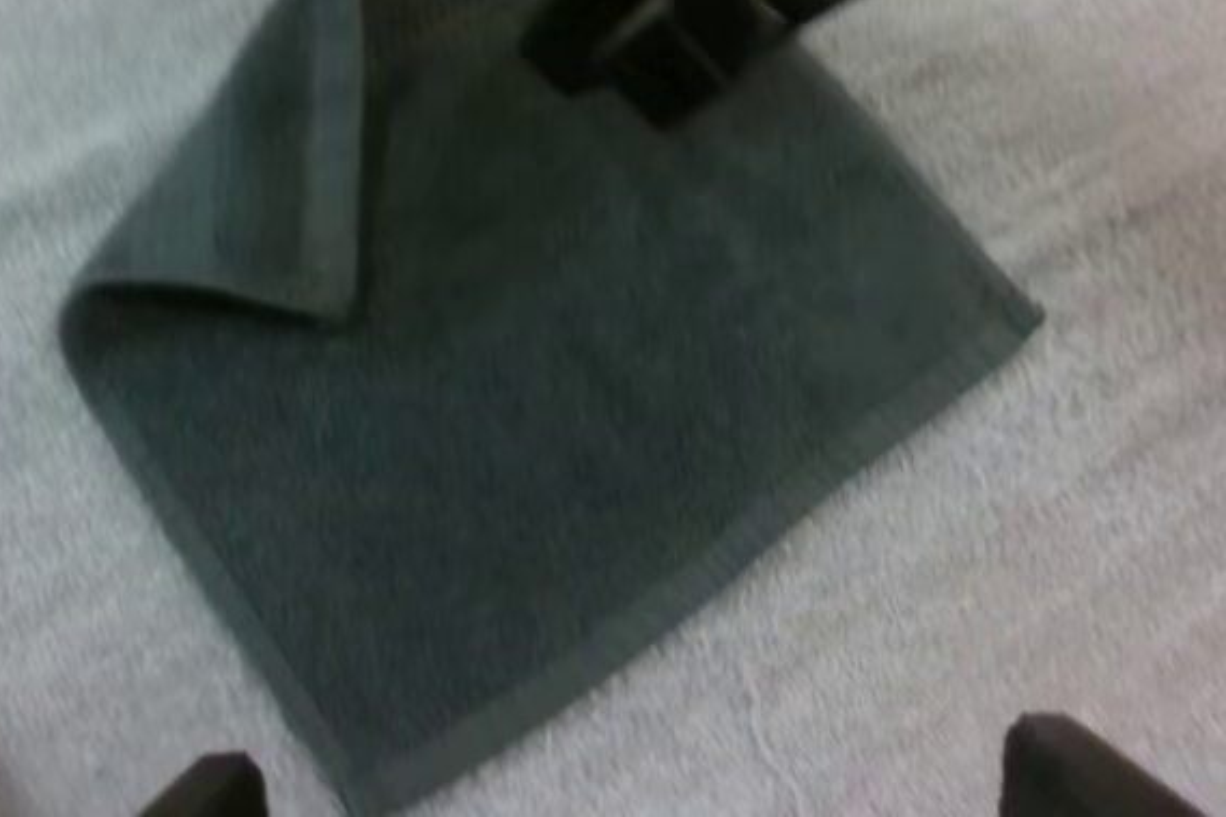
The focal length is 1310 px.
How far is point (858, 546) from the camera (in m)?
0.35
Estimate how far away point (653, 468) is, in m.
0.35
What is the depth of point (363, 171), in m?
0.37
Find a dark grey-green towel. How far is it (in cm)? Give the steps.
Location: (466, 365)
Opposite edges: (263, 24), (716, 588)
Apparent span = sqrt((716 - 263)**2 + (588 - 24)**2) = 723 px
True span ~ 20.7 cm
Depth = focal length * true span / apparent span = 1310 * 20.7 / 723 = 37.5 cm
